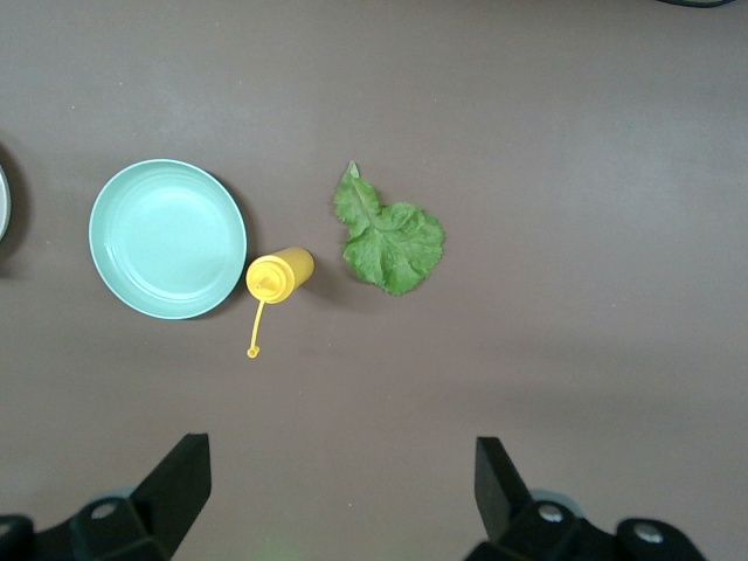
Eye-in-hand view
### If I'm facing the camera, should I look to my left or right of the yellow squeeze bottle near [278, 274] to find the green lettuce leaf near [393, 250]?
left

### After turning the image a quarter turn counterclockwise, would the green lettuce leaf near [393, 250] sit above or below the yellow squeeze bottle near [278, 274]?
above

